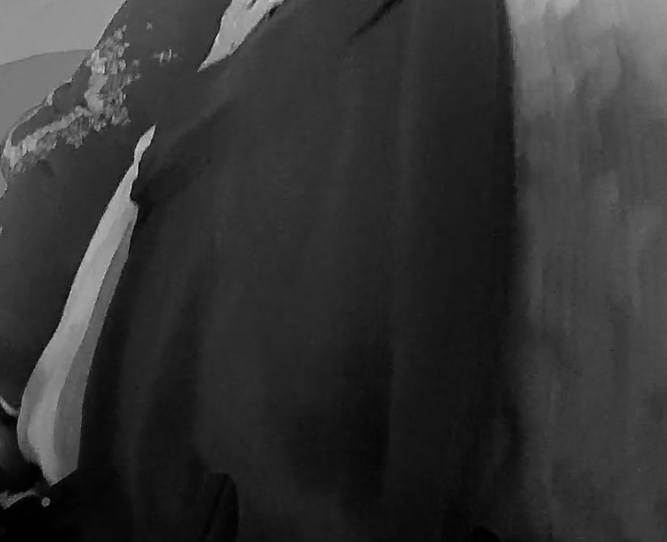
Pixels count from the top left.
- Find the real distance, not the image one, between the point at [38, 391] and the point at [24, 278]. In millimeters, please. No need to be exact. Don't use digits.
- one hundred eighty-three millimetres
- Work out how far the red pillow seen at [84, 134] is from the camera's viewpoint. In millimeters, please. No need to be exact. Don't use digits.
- six hundred fifty-seven millimetres
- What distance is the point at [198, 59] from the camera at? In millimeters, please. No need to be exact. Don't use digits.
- seven hundred fifty-four millimetres
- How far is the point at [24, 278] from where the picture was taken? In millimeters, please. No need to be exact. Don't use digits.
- six hundred nine millimetres
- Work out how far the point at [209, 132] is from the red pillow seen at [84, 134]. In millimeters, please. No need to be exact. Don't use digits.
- four hundred seventy-four millimetres
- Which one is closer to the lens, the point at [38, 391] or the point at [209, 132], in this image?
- the point at [209, 132]
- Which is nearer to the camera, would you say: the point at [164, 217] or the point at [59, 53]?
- the point at [164, 217]
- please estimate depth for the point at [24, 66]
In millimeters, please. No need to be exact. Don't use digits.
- one thousand five hundred ninety-six millimetres
